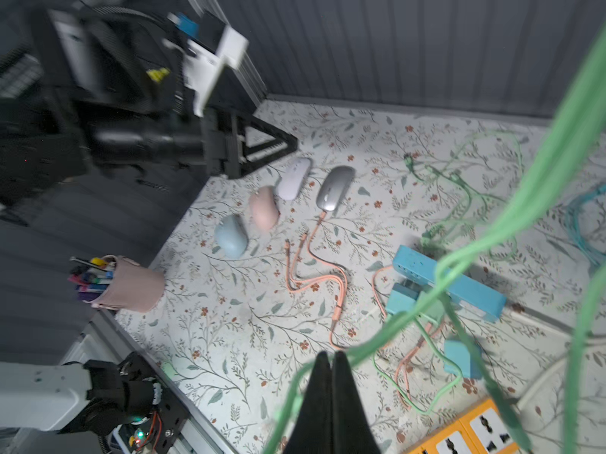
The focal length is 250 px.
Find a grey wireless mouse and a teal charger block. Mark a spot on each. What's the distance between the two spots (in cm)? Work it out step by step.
Grey wireless mouse: at (334, 188), depth ≈ 55.2 cm
Teal charger block: at (455, 350), depth ≈ 35.4 cm
Offset in the image plane ≈ 29.1 cm
Depth offset = 55.2 - 35.4 = 19.8 cm
Straight-line distance = sqrt(offset in the image plane^2 + depth offset^2) = sqrt(29.1^2 + 19.8^2) = 35.2 cm
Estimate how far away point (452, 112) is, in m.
0.57
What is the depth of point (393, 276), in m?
0.45
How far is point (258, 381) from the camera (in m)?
0.45
